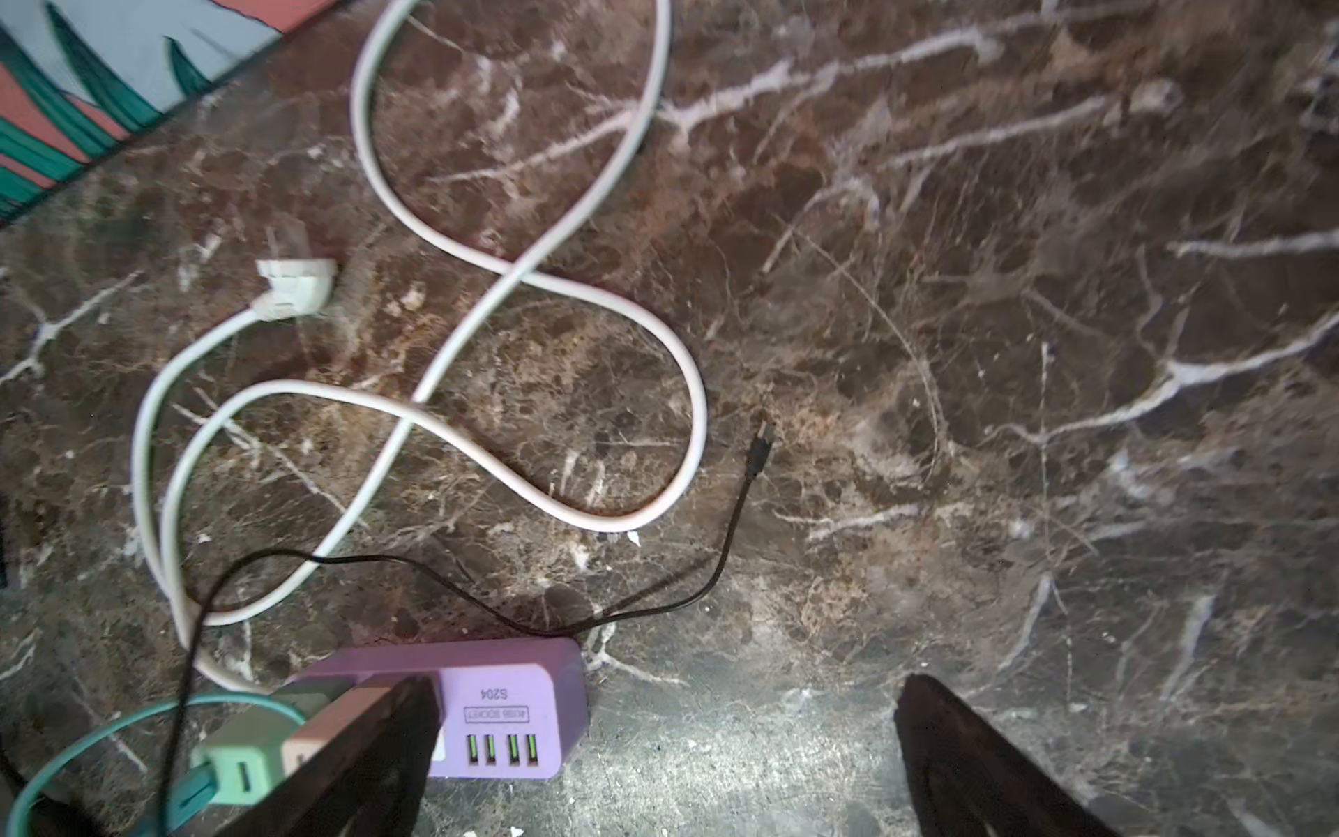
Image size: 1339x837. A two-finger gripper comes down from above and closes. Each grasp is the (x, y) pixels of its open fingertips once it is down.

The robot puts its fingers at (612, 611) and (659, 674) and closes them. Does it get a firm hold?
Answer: No

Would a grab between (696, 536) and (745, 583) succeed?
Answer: Yes

